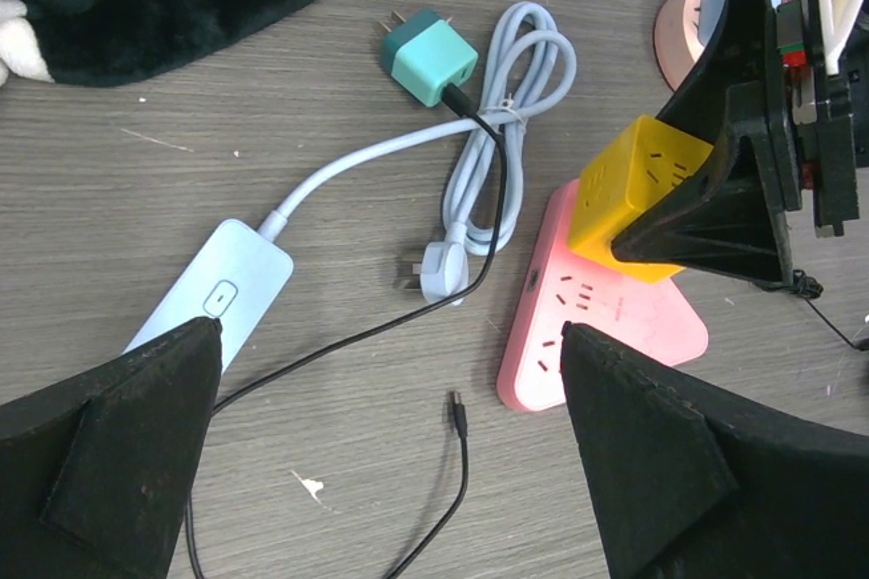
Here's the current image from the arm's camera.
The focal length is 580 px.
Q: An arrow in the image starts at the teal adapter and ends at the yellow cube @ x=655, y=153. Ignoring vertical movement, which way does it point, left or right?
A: right
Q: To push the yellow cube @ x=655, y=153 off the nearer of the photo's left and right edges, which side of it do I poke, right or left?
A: left
